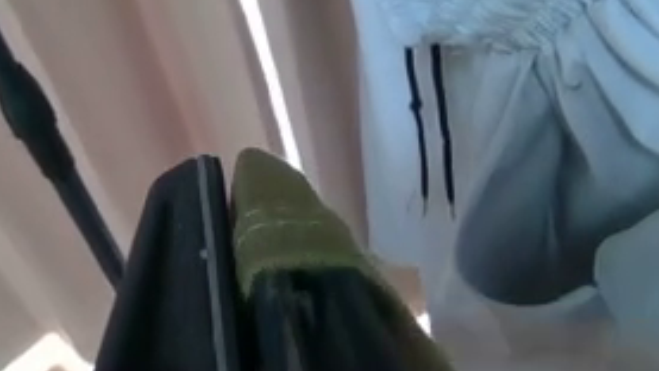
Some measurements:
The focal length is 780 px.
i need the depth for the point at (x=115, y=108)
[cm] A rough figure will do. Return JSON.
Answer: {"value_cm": 84}
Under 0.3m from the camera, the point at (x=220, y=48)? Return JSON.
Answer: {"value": false}
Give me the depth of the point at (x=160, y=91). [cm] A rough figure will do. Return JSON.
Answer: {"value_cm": 85}
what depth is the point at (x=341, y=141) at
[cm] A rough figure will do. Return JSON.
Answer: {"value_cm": 83}
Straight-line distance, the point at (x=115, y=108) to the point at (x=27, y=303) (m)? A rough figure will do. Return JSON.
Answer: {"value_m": 0.48}
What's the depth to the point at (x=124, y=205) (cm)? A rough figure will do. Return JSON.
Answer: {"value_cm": 98}
